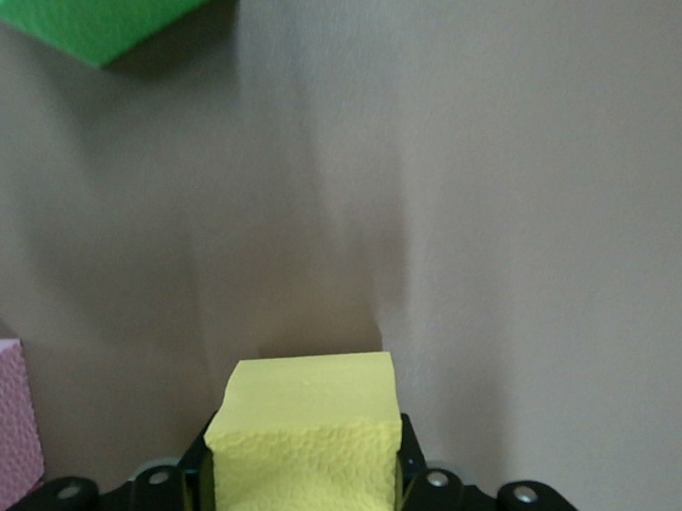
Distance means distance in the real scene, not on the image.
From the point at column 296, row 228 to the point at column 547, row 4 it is 4.9 inches.
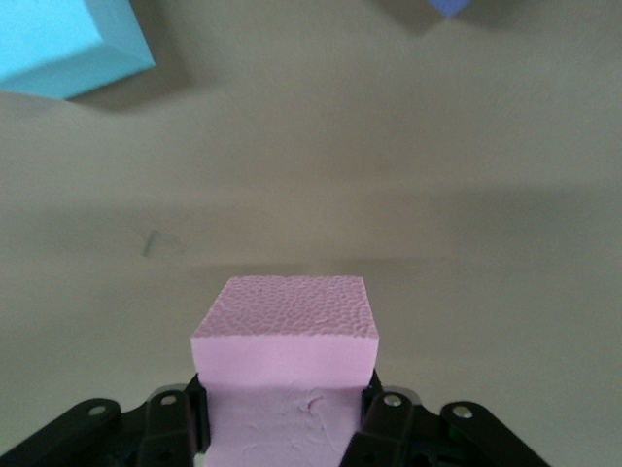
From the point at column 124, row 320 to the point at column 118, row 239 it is 2.3 inches.
